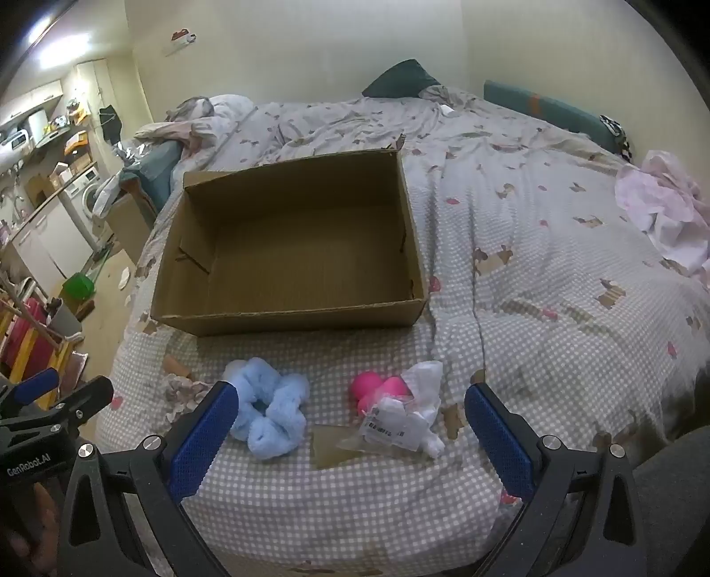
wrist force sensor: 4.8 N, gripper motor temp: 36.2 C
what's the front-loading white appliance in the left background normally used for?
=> Washing clothes
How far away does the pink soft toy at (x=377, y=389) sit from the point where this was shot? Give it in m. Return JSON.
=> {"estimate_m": 0.222}
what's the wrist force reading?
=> 4.8 N
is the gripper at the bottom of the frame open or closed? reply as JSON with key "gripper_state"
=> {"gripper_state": "open"}
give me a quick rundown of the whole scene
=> An empty cardboard box sits on a bed with a checked, patterned cover, with a fluffy light-blue ring and a bright pink item beside clear plastic wrapping in front of it. Gripper jaws with blue pads reach in from the bottom, and a second similar gripper shows at the left edge. A cluttered kitchen area with a washing machine is in the background on the left.
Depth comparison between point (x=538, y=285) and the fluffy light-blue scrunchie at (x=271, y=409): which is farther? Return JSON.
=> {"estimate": "point (x=538, y=285)"}
